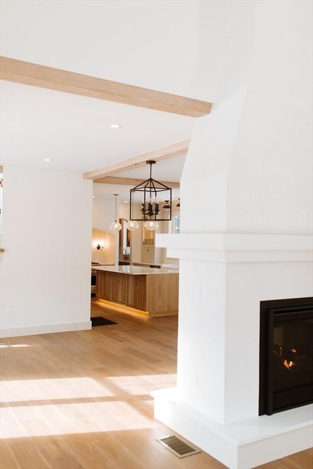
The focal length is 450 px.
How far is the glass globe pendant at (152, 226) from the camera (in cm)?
737.1
